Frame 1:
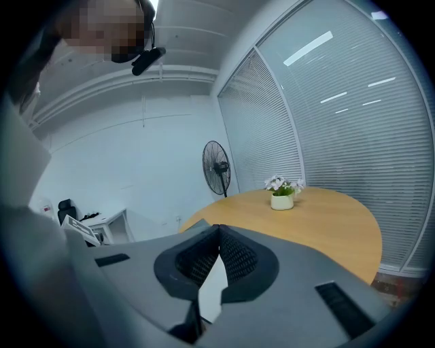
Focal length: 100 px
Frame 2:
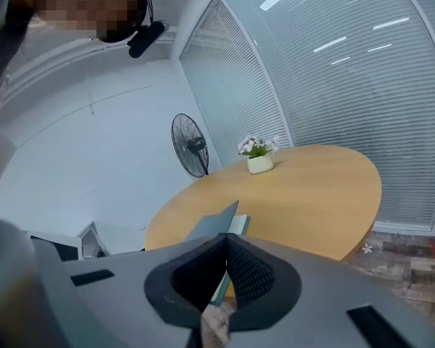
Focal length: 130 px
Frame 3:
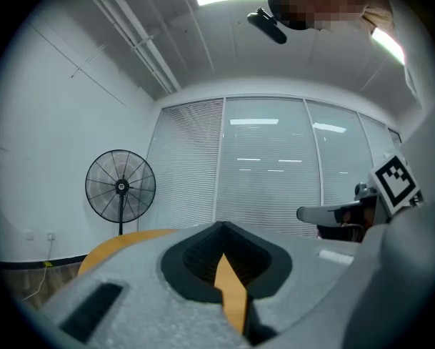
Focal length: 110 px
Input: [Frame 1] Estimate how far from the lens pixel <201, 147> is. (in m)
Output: around 1.75 m
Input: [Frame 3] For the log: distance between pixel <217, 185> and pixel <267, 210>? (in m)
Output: around 0.55 m
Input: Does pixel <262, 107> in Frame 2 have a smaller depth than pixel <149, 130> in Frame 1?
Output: yes
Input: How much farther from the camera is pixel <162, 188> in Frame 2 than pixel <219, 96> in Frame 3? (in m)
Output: 0.36 m
